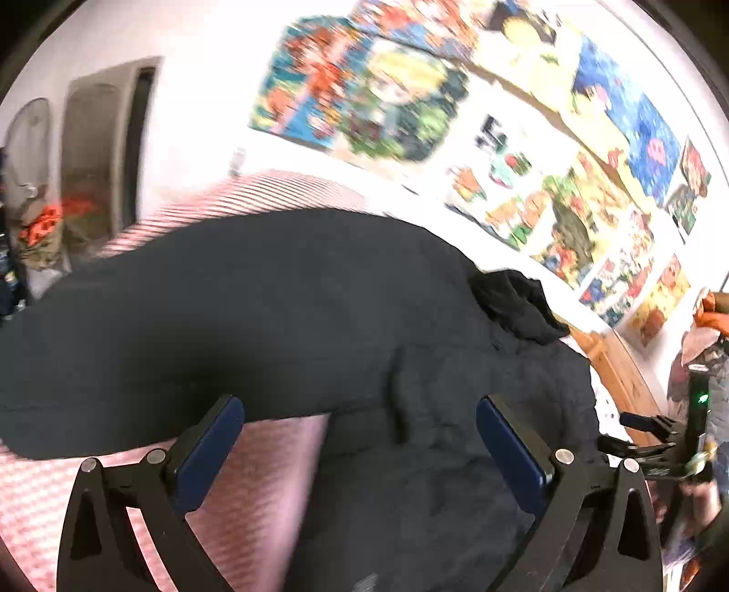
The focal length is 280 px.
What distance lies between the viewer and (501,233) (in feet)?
2.13

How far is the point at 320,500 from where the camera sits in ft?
0.52

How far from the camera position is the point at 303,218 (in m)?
0.25

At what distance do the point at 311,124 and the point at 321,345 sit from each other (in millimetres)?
626

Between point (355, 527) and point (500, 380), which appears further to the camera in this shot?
point (500, 380)

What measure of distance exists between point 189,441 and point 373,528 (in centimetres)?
14.3

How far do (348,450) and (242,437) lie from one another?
0.08 metres

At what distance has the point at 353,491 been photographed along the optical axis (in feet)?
0.55

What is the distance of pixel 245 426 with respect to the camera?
157mm

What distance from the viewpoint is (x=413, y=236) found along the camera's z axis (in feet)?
1.24

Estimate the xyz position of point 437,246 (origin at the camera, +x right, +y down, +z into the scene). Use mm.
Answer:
(117, -106, 404)

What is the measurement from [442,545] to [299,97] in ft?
2.75

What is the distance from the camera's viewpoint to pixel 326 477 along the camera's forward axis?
17.2cm

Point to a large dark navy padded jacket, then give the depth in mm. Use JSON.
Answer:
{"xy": [319, 318], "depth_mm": 206}

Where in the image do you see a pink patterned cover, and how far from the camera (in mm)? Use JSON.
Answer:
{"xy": [255, 477], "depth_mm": 144}

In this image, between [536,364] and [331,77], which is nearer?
[536,364]

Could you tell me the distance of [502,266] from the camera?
698 mm

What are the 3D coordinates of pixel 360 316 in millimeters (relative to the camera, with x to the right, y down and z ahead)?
(0, 0, 235)

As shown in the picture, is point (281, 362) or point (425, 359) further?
point (425, 359)

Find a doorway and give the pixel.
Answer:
[105, 150]
